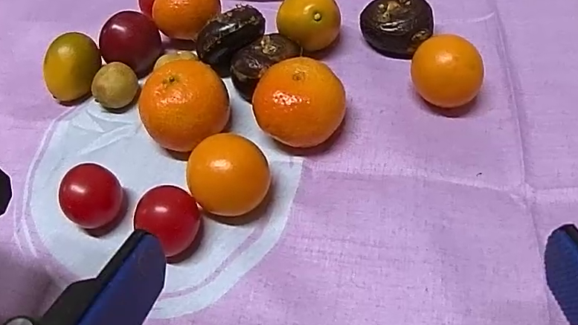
1. Which side of the tomato @ column 88, row 193 is the orange @ column 298, row 100 on, left or right?
right
2. Suppose the picture is drawn on a screen starting at its bottom row. Which shows up first, the orange @ column 298, row 100 or the tomato @ column 88, row 193?
the tomato
3. If the image is rotated 180 degrees, which side of the tomato @ column 88, row 193 does the orange @ column 298, row 100 end up on: right or left?
left
4. With y growing downward, would a filter keeping objects whose y is greater than the y of the orange @ column 298, row 100 keep the tomato @ column 88, row 193?
yes
